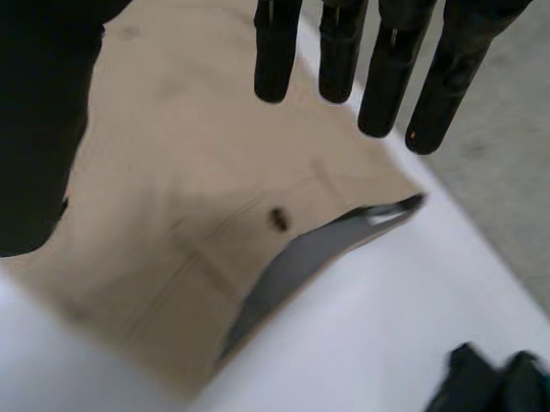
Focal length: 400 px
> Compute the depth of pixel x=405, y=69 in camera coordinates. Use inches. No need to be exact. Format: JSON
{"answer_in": 5}
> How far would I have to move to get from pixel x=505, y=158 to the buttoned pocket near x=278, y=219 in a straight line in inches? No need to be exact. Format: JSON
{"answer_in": 16}
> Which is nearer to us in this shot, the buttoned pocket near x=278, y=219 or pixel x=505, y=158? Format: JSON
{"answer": "buttoned pocket near x=278, y=219"}
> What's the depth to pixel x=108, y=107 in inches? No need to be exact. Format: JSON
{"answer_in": 11}
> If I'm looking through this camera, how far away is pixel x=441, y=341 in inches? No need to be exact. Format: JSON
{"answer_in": 14}
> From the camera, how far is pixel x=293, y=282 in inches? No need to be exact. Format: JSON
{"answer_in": 11}
